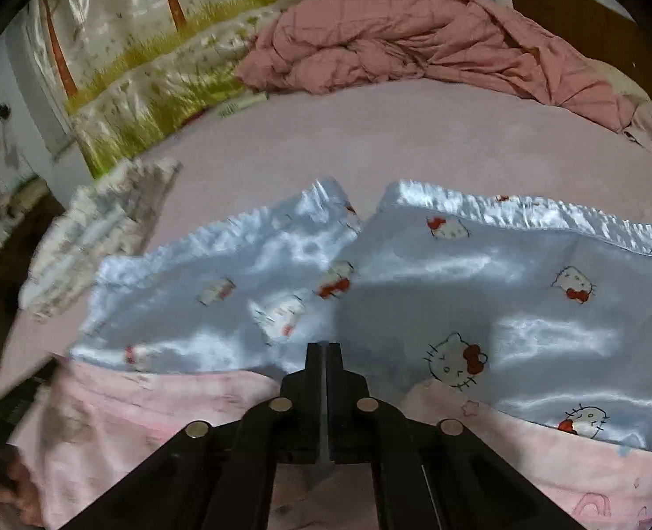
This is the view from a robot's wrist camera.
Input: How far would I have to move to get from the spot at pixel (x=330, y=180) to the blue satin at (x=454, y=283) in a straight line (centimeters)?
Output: 13.3
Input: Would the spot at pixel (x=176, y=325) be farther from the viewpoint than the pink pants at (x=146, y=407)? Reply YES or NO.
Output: YES
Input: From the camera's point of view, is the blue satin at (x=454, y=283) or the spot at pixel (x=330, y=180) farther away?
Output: spot at pixel (x=330, y=180)
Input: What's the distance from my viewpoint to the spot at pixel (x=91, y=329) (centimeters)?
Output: 18.9
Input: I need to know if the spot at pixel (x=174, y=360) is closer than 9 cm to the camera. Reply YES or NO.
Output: NO
